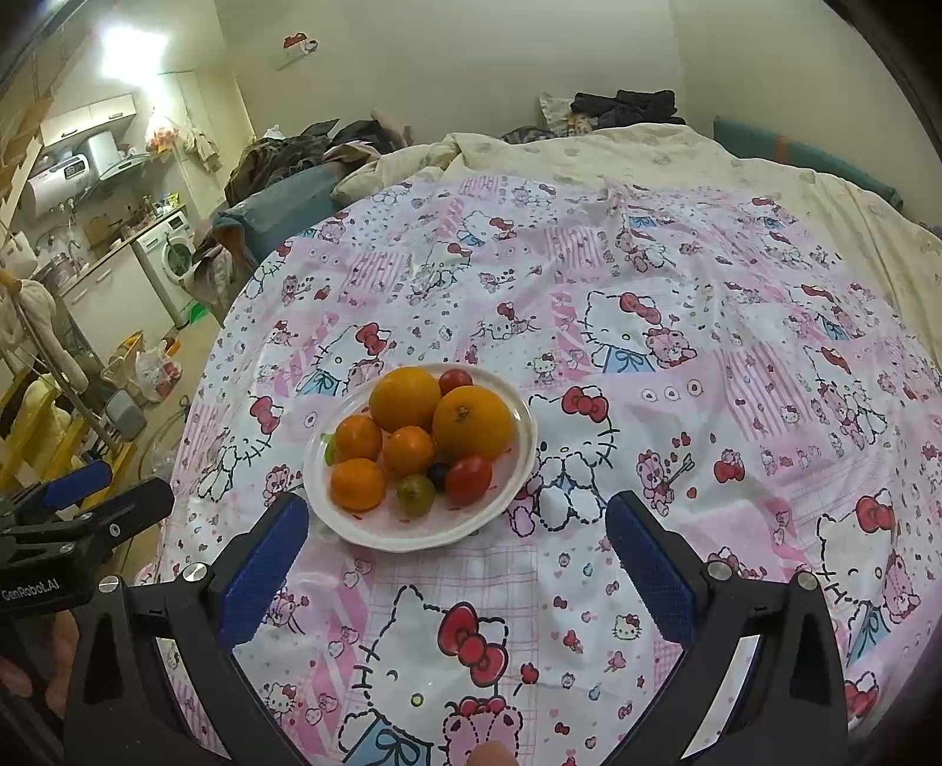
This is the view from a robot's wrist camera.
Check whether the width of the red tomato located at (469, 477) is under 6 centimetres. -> Yes
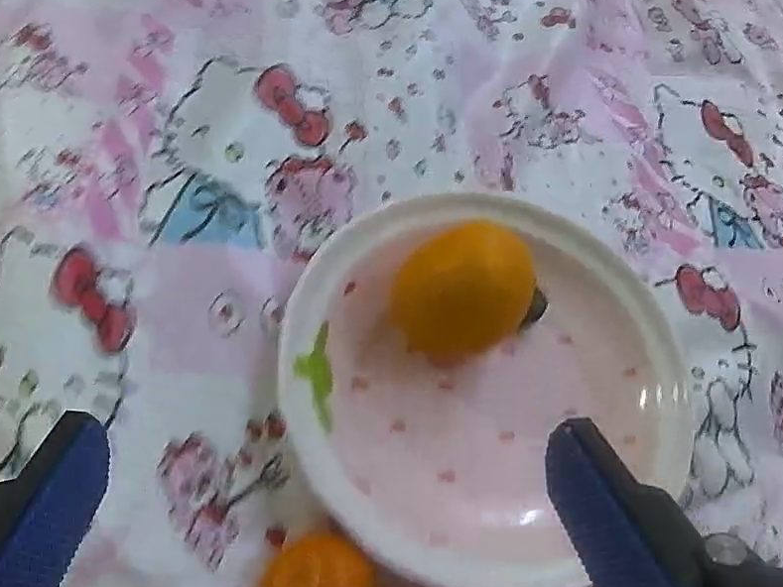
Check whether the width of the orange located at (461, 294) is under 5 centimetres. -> No
